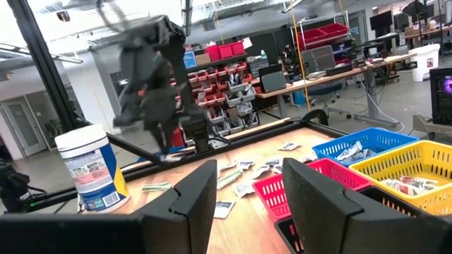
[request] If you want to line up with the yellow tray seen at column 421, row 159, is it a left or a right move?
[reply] Right
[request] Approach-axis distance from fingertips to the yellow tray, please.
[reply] About 251 millimetres
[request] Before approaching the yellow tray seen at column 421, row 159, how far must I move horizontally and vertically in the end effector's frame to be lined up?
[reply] Right 323 millimetres and down 131 millimetres
